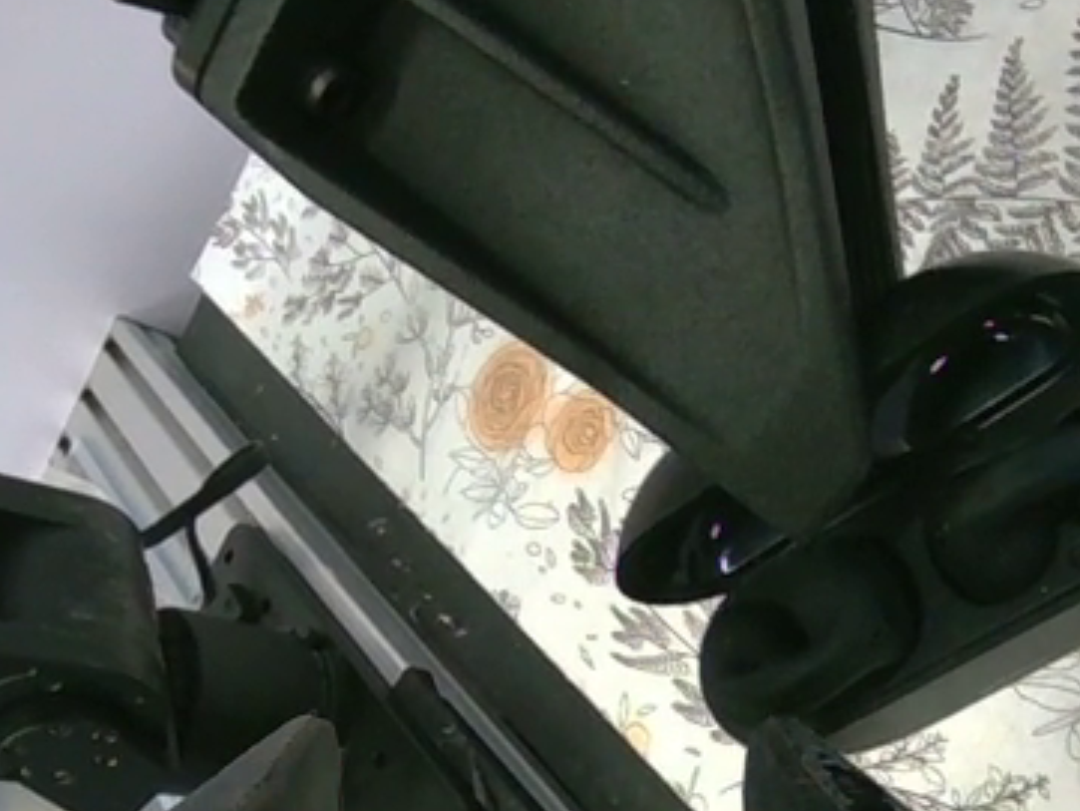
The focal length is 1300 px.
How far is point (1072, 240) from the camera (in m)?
0.307
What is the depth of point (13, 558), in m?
0.363
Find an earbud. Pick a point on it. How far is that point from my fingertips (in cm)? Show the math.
Where the fingertips would meet: at (540, 749), depth ≈ 14.9 cm
Earbud: at (821, 617), depth ≈ 15.1 cm
Ahead = object depth - fingertip depth = 15.1 - 14.9 = 0.2 cm
Right of the fingertips ≈ 3.3 cm
Down from the fingertips ≈ -1.5 cm
Distance = sqrt(ahead^2 + right^2 + down^2) = sqrt(0.2^2 + 3.3^2 + (-1.5)^2) = 3.6 cm
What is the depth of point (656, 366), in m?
0.142
